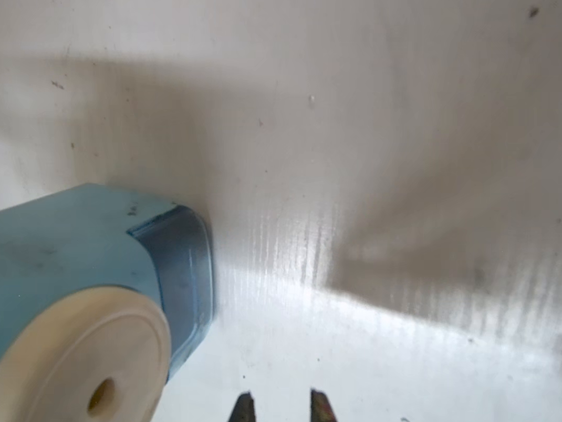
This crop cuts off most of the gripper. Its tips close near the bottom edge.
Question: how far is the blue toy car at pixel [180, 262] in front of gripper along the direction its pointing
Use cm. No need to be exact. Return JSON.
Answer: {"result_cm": 3}

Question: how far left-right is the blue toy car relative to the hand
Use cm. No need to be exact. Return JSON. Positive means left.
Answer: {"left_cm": 3}

